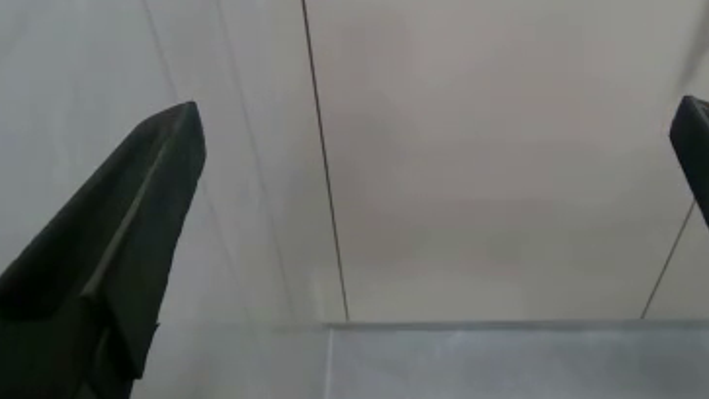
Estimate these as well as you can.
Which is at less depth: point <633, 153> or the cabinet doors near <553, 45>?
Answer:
cabinet doors near <553, 45>
